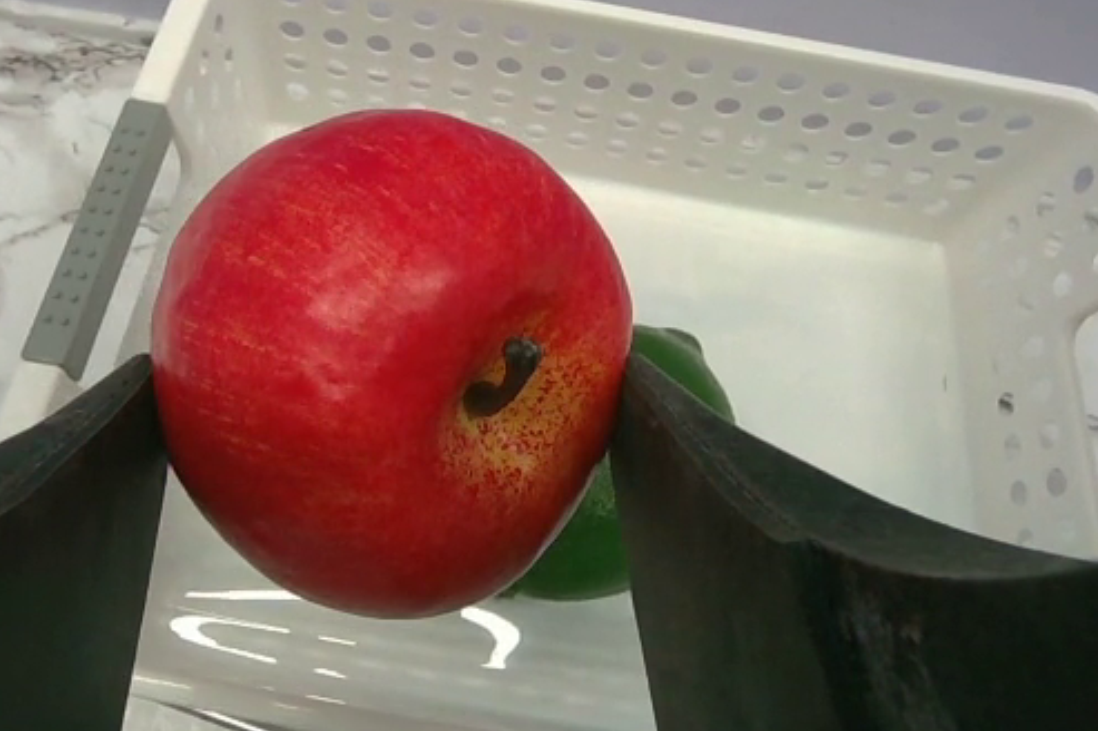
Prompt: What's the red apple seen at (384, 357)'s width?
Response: ~68 mm.

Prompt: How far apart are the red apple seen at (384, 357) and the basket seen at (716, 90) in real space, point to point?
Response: ~218 mm.

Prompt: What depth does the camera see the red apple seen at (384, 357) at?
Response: ~107 mm.

